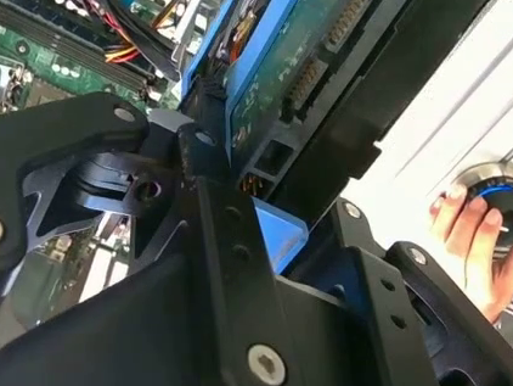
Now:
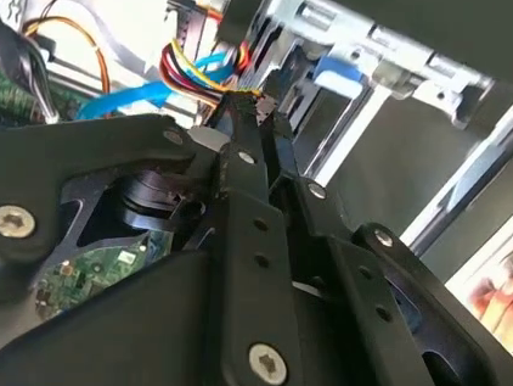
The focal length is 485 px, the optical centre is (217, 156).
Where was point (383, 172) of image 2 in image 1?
hidden
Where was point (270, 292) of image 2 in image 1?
on the gripper
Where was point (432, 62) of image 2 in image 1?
out of view
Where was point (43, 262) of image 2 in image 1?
on the gripper
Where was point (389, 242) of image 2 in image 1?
on the gripper
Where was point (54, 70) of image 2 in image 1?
out of view
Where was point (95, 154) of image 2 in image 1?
on the gripper
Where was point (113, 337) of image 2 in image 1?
on the gripper
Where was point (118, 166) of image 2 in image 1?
on the gripper
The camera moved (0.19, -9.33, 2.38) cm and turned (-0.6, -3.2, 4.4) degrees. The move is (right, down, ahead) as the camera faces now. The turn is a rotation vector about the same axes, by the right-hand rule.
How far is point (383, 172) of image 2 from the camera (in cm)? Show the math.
Same point in image 1: hidden, so can't triangulate
Depth ≈ 27.0 cm
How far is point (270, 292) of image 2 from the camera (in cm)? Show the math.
Same point in image 1: it moves with the camera, so can't triangulate
Depth ≈ 7.5 cm
